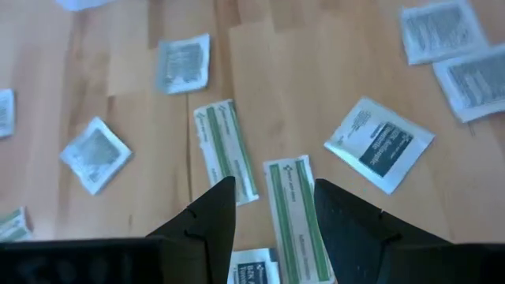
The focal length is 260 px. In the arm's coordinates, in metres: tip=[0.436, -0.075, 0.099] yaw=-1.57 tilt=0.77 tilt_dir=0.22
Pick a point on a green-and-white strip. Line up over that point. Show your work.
Green-and-white strip: pixel (294, 214)
Going straight down, the gripper lands at: (292, 213)
Offset right in the picture ≈ 0.002 m
Offset up in the picture ≈ -0.001 m
Picture right, in the arm's axes = (cos(yaw), sin(yaw)) = (cos(-1.57), sin(-1.57)) = (0.001, -1.000)
Picture up, in the arm's axes = (-sin(yaw), cos(yaw)) = (1.000, 0.001)
Move = offset right × picture right + offset up × picture up = 0.002 × (0.001, -1.000) + (-0.001) × (1.000, 0.001) = (-0.001, -0.002) m
Goal = tip + move = (0.436, -0.075) + (-0.001, -0.002) = (0.435, -0.077) m
Length of the move = √((-0.001)² + (-0.002)²) = 0.002 m
Lined up before moving (within 0.02 m)? 0.002 < 0.02, so yes
